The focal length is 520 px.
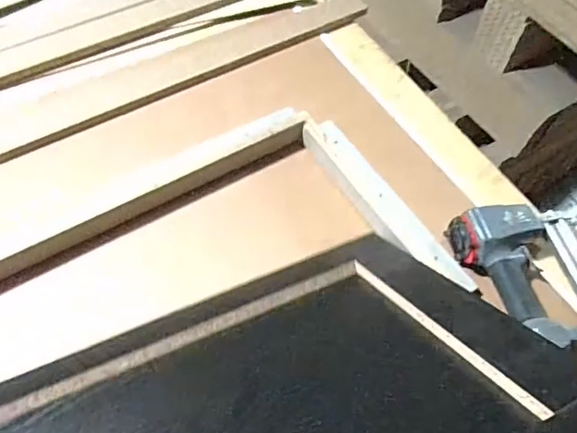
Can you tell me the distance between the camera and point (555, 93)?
1.148 m

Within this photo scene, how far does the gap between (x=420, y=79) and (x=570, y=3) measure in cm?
46.5

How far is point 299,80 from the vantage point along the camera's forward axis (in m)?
0.854

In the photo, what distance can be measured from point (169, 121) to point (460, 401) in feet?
1.953

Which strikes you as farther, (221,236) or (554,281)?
(221,236)

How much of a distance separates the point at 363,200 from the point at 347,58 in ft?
0.993

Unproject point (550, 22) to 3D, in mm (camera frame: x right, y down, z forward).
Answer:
(530, -392, 1037)

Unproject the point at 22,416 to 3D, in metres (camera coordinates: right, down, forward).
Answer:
(-0.261, 0.197, 0.524)

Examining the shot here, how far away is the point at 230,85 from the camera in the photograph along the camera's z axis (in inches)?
32.95

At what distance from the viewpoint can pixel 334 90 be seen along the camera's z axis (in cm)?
85.0

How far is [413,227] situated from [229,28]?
0.477 m

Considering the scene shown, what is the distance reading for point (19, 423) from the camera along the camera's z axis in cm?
51.9

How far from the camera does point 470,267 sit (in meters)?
0.664

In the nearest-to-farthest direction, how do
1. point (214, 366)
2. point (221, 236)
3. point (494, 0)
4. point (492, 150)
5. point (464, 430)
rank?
point (464, 430)
point (214, 366)
point (221, 236)
point (494, 0)
point (492, 150)

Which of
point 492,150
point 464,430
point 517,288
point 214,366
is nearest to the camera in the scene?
point 464,430

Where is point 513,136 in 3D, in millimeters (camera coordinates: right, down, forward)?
(528, -188, 1205)

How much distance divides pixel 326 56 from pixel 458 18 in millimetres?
513

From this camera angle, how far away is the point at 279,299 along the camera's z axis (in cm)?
59.0

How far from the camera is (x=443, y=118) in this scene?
810 mm

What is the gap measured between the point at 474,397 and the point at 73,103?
0.709 meters

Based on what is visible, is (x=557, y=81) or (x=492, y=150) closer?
(x=557, y=81)

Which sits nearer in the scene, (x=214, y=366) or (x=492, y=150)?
(x=214, y=366)

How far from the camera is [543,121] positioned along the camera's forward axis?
3.881 ft
